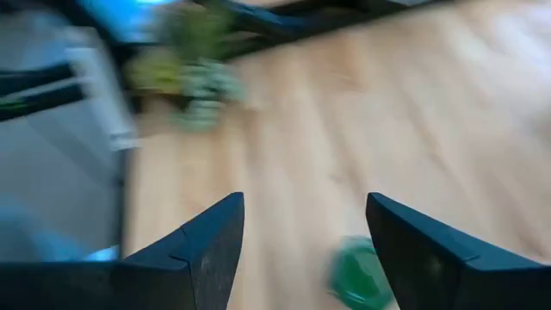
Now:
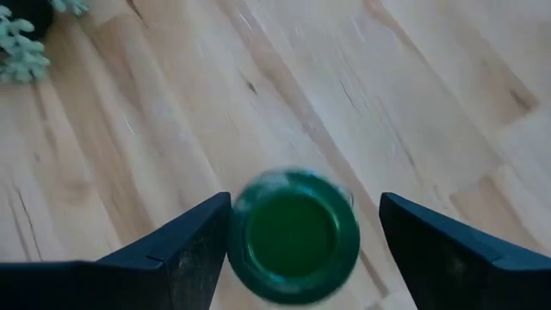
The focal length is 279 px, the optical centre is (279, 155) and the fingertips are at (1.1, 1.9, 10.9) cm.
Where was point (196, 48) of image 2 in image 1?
[304, 144]
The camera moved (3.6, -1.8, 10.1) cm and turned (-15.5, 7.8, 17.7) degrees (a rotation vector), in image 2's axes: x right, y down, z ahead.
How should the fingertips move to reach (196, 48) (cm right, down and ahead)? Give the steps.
In image 1: (304, 144)
Lens distortion: small
Without the rotation = (304, 144) rotated by (15.5, -7.8, -17.7) degrees = (250, 65)
Shift in x = 250 - 196 = 54 px
Pixels from centre = 250 - 279 = -29 px
Depth = (focal length * move right - pixels from centre * move ahead) / shift = (279 * 3.6 - (-29) * 10.1) / 54 = (1004.4 - (-292.9)) / 54 = 1297.3 / 54 = 24.0 cm
Right of the camera = (x - centre x) * depth / focal length = (196 - 279) * 24.0 / 279 = -7.1 cm
Down from the camera = (y - centre y) * depth / focal length = (48 - 155) * 24.0 / 279 = -9.2 cm
From the fingertips = (right, down, depth) - fingertips = (-7.1, -9.2, 24.0) - (1.1, 1.9, 10.9) = (-8.2, -11.1, 13.1) cm
Is that point where the fingertips would close? no
